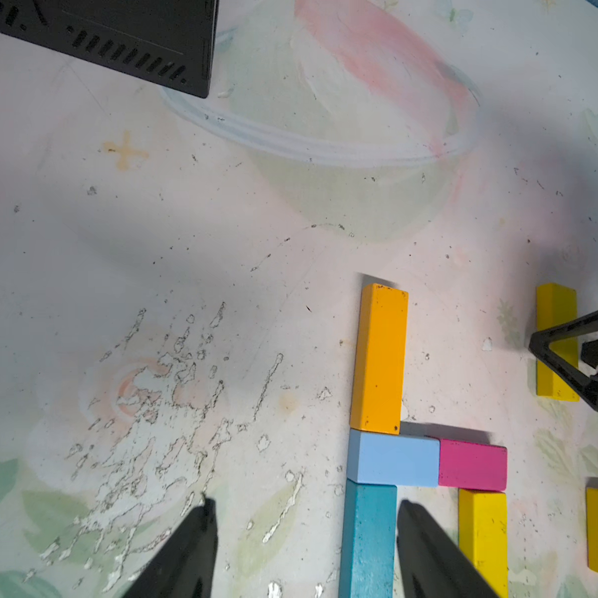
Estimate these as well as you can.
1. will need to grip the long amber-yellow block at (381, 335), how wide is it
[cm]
3.2
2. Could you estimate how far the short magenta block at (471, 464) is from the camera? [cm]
23.0
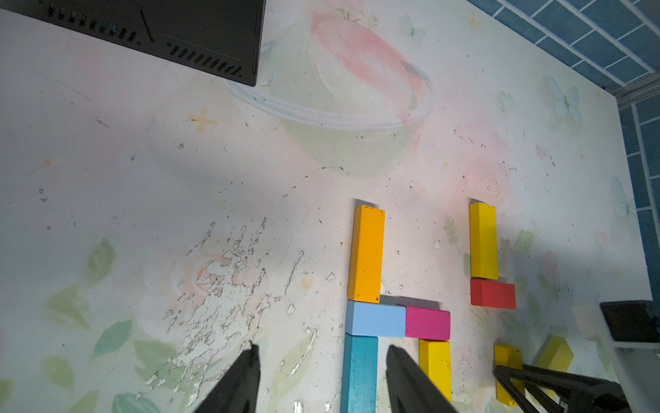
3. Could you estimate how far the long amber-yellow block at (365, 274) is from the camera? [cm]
22.6
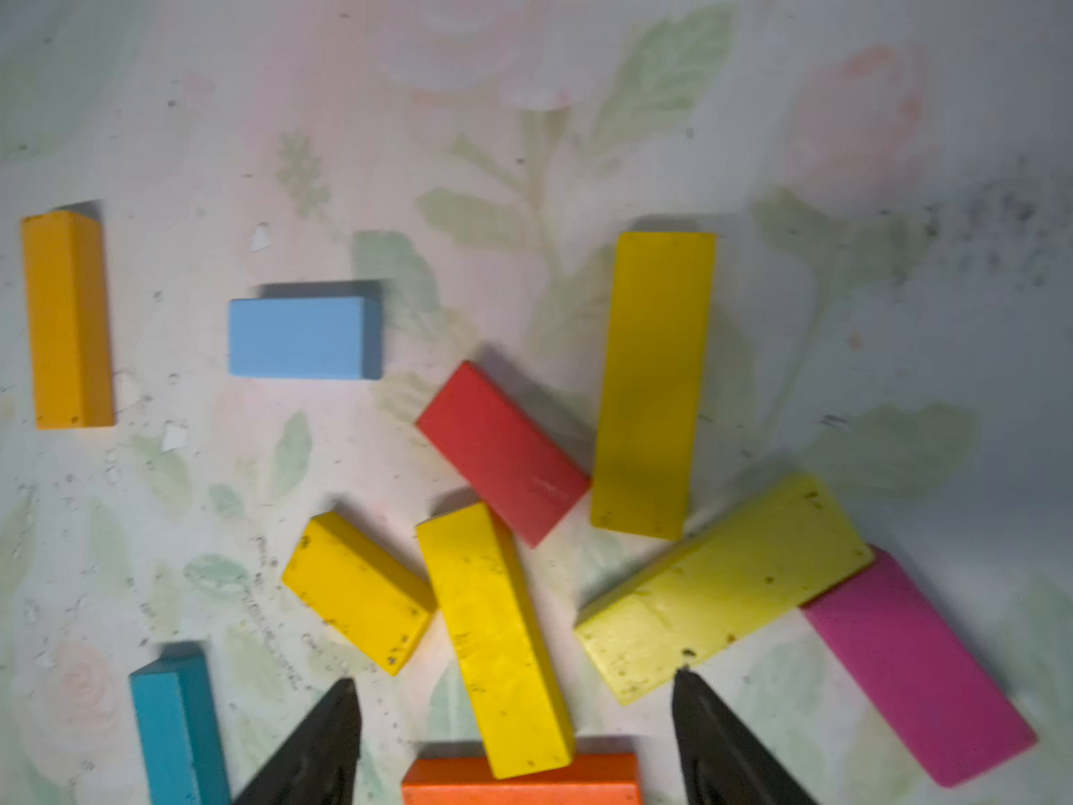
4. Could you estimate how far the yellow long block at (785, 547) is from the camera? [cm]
14.1
